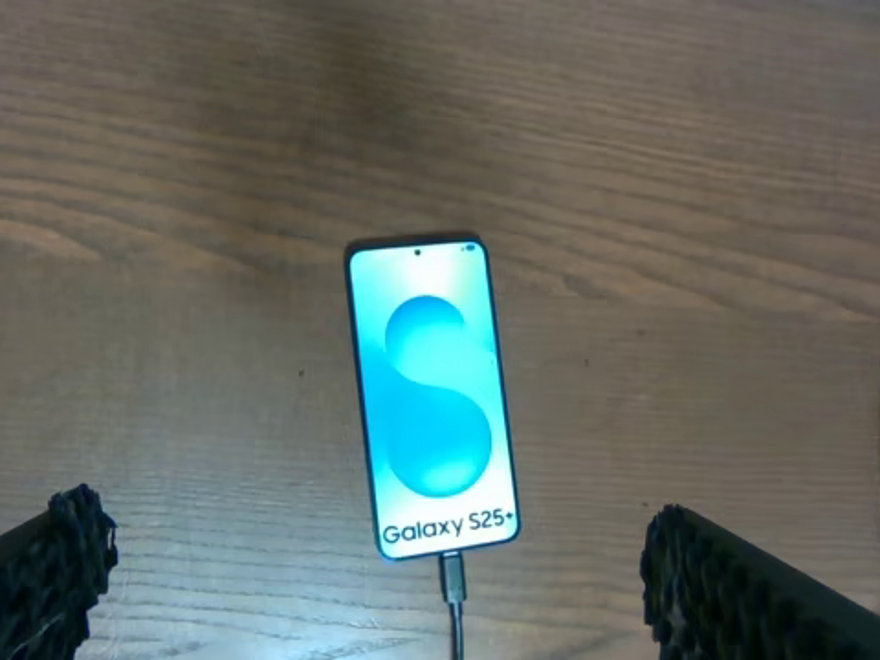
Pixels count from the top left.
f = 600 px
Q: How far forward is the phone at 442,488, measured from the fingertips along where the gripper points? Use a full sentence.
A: The approach depth from the fingertips to the phone at 442,488 is about 164 mm.
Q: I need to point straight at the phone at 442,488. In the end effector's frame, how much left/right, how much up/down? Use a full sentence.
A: The in-plane displacement from the gripper axis to the phone at 442,488 amounts to 34 mm to the right and 132 mm down.
